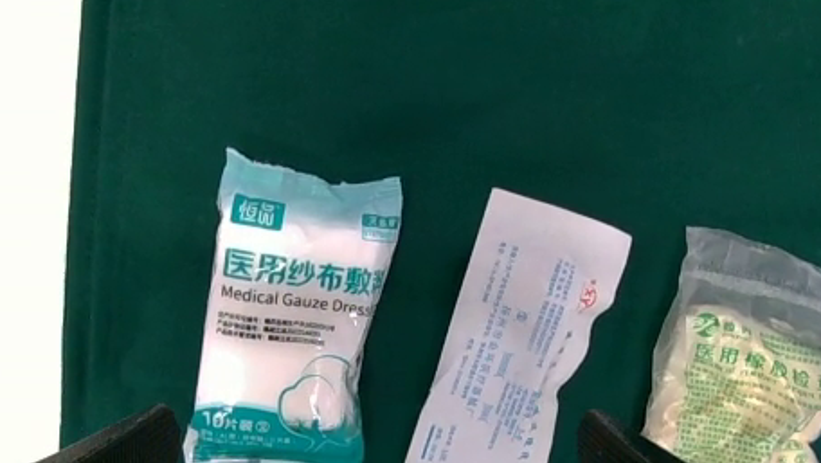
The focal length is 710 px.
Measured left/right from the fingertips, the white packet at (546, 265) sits 5.4 centimetres to the right.
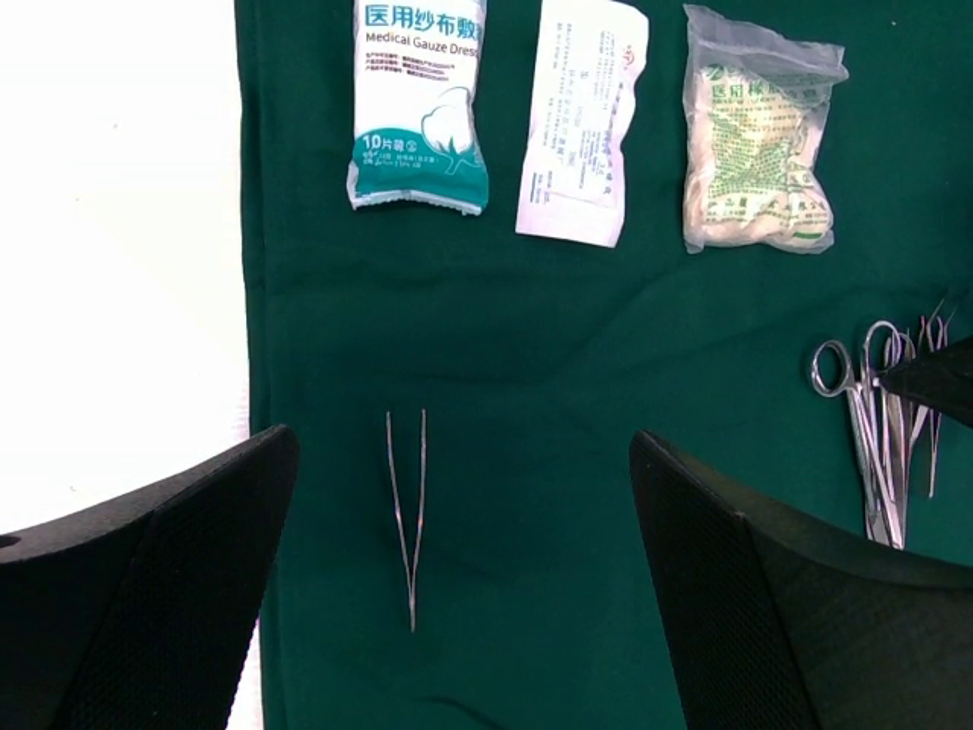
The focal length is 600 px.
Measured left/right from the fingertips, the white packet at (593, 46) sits 5.5 centimetres to the right.
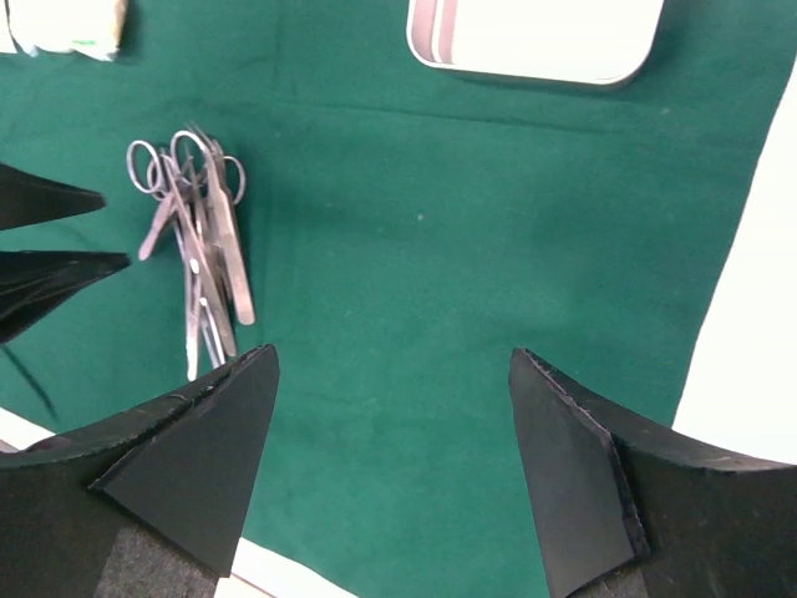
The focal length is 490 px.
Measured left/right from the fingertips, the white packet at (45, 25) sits 20.8 centimetres to the left.
